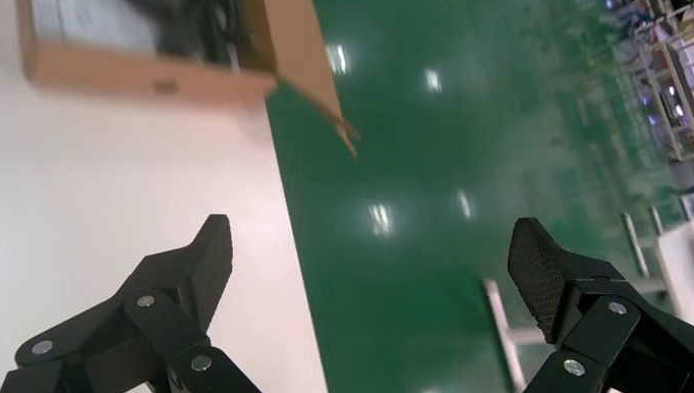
Q1. Find the box. Give the pixel, then the depth in metres. (Use 'null' if it's out of view.)
A1. (147, 78), 0.337 m

Q2. how much further is the surface at (231, 210) than the surface at (17, 94) from the cam
Use metres.
A2. approx. 0.074 m

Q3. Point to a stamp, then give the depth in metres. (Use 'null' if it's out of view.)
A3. null

